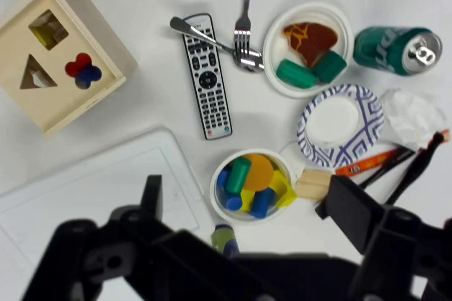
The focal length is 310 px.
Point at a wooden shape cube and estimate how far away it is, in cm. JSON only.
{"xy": [54, 63], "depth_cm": 38.4}
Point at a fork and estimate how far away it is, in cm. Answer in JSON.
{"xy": [242, 31], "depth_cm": 50.1}
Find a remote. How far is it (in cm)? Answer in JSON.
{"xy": [208, 94], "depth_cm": 52.3}
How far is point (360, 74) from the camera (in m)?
0.537
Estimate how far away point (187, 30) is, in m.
0.476
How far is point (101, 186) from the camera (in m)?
0.460
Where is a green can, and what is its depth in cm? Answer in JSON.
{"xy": [380, 50], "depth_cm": 45.5}
